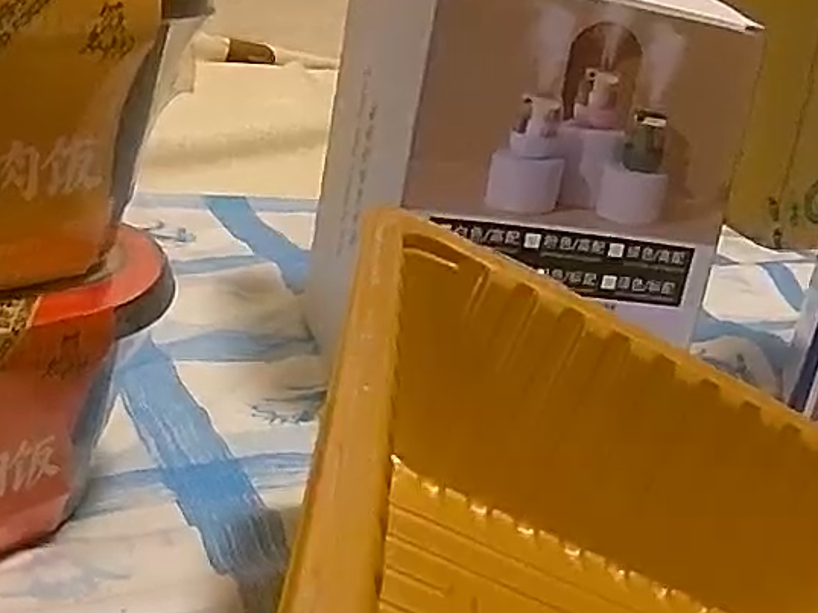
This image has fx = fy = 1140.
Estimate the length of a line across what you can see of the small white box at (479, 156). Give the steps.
Actual size: about 15.9 cm
Endpoints: (332, 134), (726, 194)
Size in pixels = sqrt((726 - 332)^2 + (194 - 134)^2) = 399 px
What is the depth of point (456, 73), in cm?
37.7
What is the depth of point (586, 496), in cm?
35.0
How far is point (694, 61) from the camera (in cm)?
38.9
